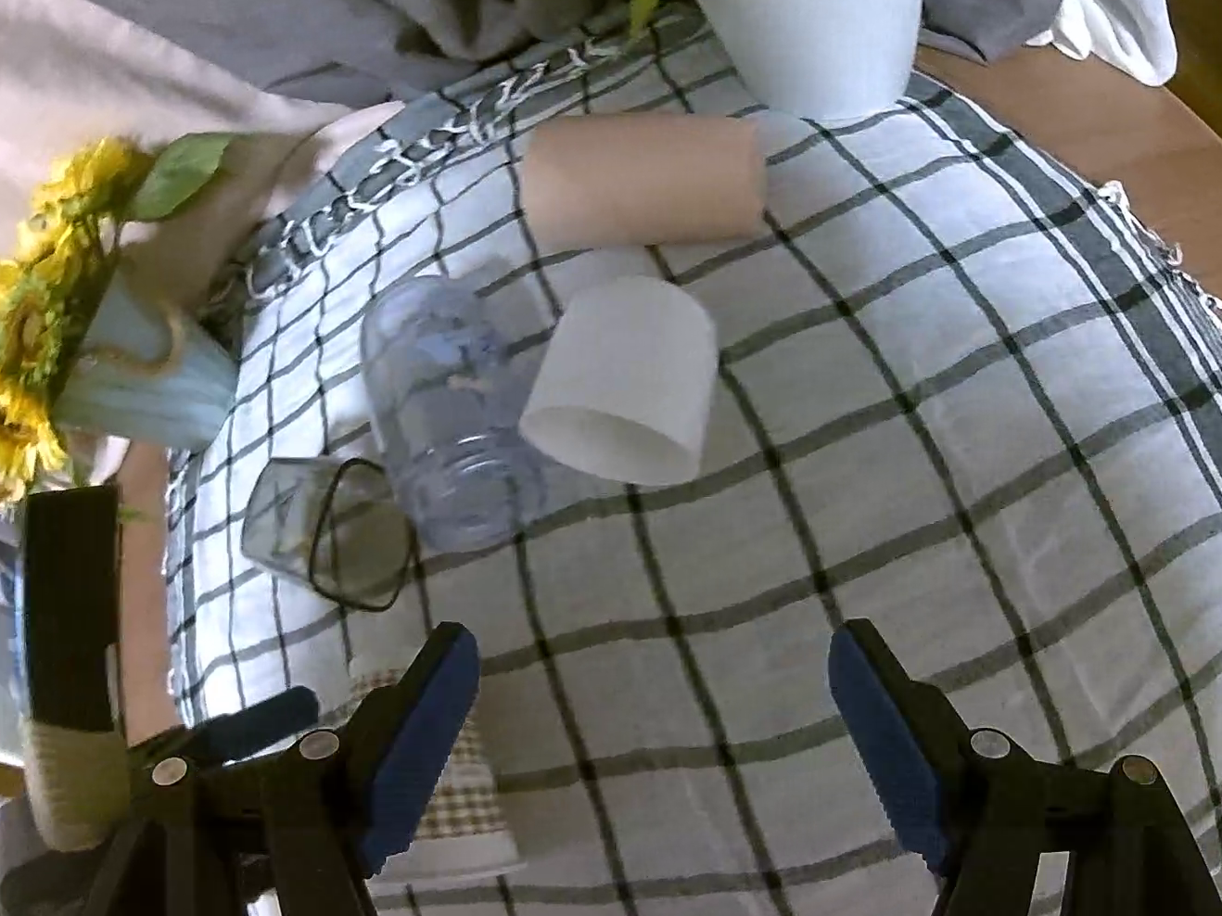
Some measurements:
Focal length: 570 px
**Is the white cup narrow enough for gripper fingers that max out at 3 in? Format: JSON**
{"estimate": true}

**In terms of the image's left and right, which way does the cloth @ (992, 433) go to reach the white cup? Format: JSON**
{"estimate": "left"}

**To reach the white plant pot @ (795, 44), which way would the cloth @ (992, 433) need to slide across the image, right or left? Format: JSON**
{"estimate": "left"}

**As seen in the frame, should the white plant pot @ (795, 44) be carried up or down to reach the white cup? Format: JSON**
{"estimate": "down"}

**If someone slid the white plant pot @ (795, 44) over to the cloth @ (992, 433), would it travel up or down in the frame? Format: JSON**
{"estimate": "down"}

